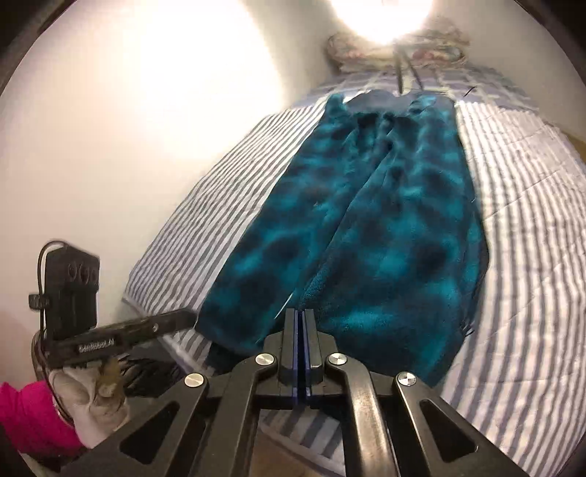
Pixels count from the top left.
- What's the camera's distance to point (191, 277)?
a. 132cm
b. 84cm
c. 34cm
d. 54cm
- c
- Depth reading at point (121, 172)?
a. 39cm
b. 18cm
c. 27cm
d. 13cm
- a
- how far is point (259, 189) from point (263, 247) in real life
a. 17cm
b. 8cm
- a
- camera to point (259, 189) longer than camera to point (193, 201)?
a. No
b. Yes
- a
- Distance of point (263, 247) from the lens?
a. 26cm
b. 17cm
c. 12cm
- a
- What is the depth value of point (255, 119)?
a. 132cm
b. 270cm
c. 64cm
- c
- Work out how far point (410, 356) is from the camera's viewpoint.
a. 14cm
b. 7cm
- a
